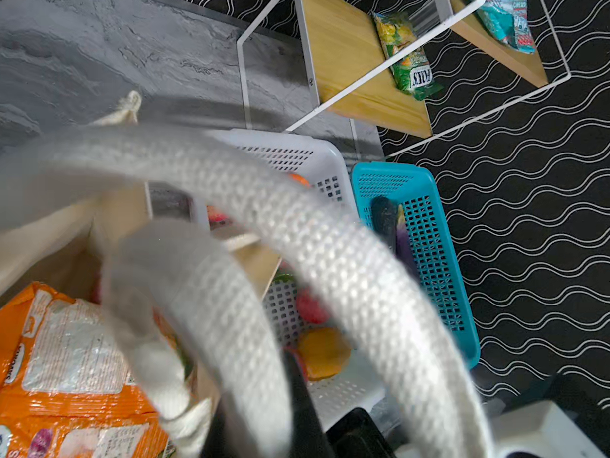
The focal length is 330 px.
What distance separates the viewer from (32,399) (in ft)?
0.56

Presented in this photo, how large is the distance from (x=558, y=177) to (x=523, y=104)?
0.14 meters

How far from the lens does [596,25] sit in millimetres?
572

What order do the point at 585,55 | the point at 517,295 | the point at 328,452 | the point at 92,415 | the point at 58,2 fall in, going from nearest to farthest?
the point at 328,452 → the point at 92,415 → the point at 58,2 → the point at 585,55 → the point at 517,295

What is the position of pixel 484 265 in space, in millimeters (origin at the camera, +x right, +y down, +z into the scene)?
(352, 64, 723)

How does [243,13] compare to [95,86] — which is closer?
[95,86]

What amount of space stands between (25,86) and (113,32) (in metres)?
0.14

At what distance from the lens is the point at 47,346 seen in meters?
0.17

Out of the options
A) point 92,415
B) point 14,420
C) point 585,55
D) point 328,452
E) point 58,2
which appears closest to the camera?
point 328,452

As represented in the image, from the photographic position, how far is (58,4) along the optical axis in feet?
1.25

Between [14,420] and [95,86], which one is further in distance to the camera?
[95,86]

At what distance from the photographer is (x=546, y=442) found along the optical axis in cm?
13.0

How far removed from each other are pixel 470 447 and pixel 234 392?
0.166ft

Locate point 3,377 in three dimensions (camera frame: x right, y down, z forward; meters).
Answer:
(-0.152, 0.070, 0.159)

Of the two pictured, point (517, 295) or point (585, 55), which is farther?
point (517, 295)

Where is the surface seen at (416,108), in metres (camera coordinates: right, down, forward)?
(0.195, -0.204, 0.610)

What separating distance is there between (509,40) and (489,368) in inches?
23.03

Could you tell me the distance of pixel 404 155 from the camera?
833mm

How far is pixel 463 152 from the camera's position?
737 mm

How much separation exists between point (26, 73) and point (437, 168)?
0.76 meters

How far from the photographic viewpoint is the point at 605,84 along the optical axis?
1.872 ft

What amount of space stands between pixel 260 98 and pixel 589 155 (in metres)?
0.55

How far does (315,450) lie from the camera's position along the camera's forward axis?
0.07m
